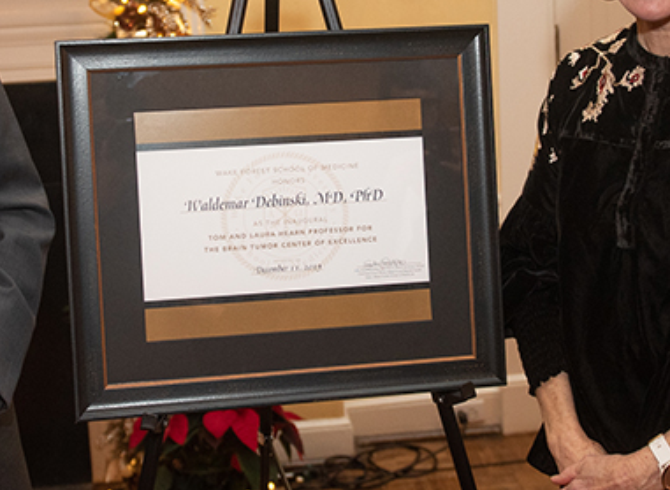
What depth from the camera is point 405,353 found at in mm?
1449

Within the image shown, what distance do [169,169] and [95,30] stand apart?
1.56 m

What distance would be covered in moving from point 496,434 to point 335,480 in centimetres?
63

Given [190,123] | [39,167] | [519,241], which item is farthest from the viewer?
[39,167]

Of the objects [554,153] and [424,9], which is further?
[424,9]

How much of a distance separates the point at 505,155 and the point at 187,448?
137cm

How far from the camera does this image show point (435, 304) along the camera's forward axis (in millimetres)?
1455

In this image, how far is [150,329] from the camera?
53.5 inches

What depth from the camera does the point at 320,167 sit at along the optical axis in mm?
1401

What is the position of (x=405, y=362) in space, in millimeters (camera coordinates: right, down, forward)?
(97, 166, 1449)

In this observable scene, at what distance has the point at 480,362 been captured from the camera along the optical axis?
147cm

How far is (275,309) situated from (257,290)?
37 millimetres

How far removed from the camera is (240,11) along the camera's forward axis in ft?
4.93

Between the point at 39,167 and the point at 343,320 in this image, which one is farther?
the point at 39,167

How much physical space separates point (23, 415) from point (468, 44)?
2.07 metres

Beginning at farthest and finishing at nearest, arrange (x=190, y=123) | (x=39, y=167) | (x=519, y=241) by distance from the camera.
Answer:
(x=39, y=167), (x=519, y=241), (x=190, y=123)

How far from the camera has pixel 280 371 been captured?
1403 mm

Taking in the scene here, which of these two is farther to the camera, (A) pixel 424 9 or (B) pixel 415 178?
(A) pixel 424 9

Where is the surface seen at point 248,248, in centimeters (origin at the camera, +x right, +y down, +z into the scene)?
(-12, 0, 138)

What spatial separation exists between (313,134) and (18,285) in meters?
0.46

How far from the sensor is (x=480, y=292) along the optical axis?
1.47m

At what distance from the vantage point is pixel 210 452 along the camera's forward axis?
2700mm

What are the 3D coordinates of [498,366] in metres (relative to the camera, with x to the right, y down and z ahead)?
(0.23, 0.17, 1.49)
